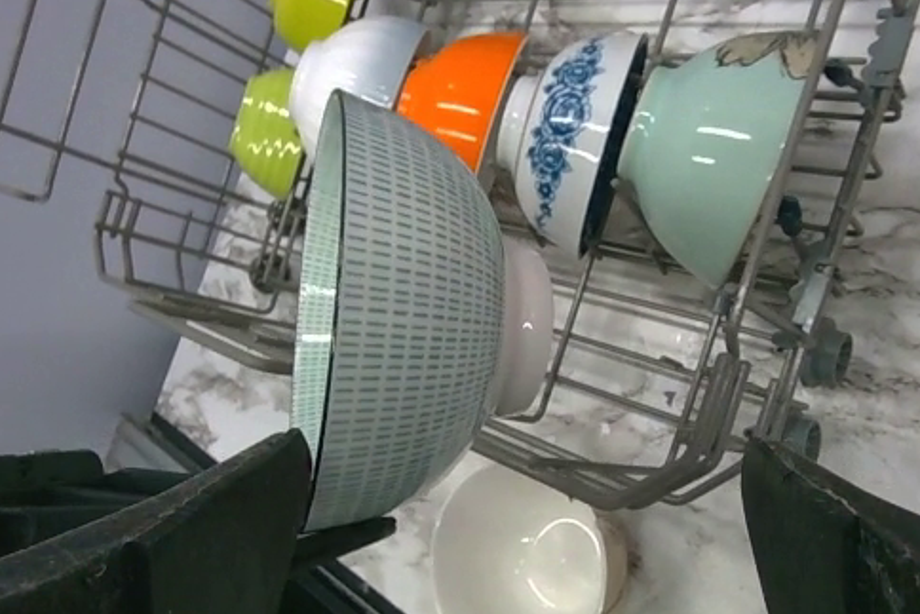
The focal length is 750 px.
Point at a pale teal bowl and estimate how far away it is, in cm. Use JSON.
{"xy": [715, 115], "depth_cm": 29.8}
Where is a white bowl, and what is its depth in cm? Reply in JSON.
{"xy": [529, 569], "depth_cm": 46.4}
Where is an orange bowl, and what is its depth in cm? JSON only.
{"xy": [453, 95], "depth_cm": 40.1}
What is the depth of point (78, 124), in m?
0.65
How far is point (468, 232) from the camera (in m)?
0.17
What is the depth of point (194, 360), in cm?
71.8
